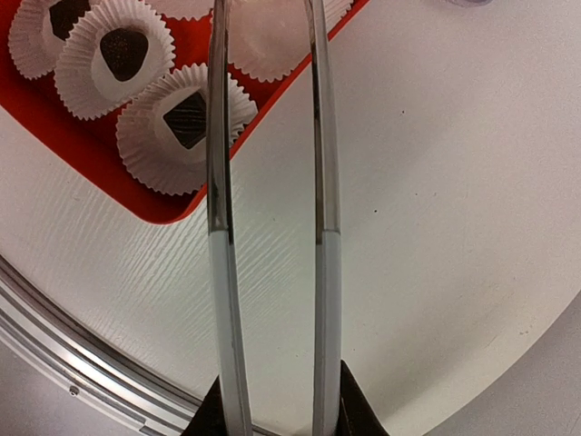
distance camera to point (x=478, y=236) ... 23.3cm
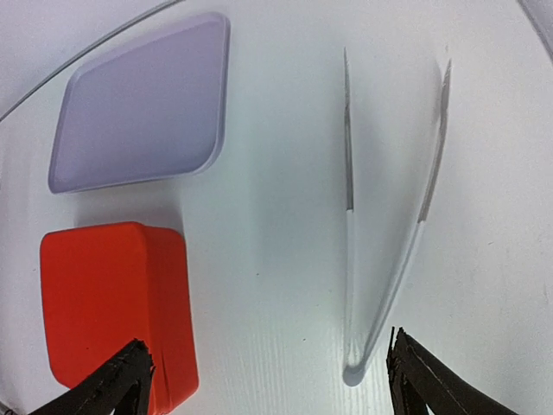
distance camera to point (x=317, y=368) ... 23.7cm
